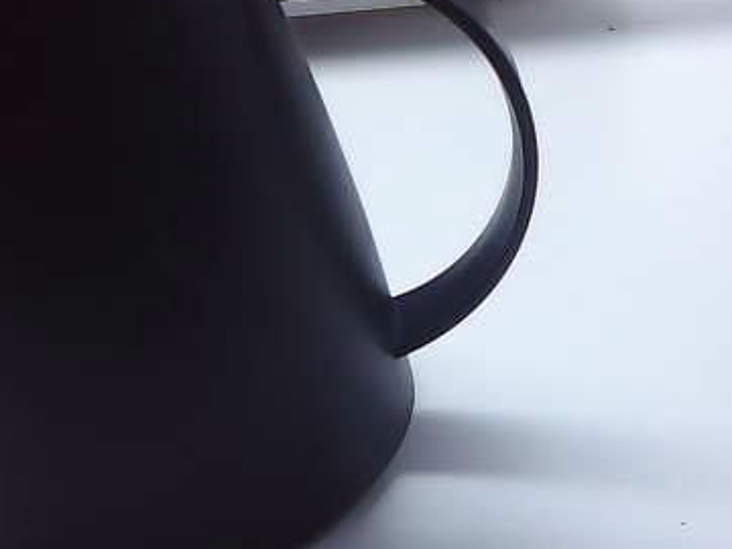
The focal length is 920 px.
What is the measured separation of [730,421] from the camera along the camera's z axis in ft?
0.91

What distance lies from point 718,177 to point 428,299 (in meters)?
0.18

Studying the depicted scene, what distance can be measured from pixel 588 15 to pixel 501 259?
341mm

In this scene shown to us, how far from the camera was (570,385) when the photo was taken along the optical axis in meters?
0.30

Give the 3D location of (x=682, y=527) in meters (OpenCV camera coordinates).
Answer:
(0.085, 0.068, 0.248)

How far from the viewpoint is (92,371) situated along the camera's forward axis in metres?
0.21

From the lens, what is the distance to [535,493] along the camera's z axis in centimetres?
26.3

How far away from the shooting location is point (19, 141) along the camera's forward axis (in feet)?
0.61

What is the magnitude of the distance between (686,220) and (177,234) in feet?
0.77

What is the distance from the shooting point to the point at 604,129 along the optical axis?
0.43 m

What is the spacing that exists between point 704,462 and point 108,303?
172mm

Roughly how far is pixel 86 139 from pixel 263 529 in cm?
11.5

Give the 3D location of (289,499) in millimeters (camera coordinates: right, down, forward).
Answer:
(-20, 60, 245)

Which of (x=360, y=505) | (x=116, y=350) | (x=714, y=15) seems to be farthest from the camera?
(x=714, y=15)

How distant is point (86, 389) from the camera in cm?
21.4

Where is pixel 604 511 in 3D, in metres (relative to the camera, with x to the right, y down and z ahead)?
(0.066, 0.065, 0.254)

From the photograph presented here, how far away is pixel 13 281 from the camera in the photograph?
20.1cm

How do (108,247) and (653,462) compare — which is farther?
(653,462)

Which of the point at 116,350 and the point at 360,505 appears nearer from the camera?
the point at 116,350

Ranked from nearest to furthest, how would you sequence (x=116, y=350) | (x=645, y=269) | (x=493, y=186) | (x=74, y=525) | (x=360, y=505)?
1. (x=116, y=350)
2. (x=74, y=525)
3. (x=360, y=505)
4. (x=645, y=269)
5. (x=493, y=186)

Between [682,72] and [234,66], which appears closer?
[234,66]

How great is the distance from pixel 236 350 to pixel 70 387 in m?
0.04

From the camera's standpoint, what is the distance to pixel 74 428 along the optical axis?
21.9 cm
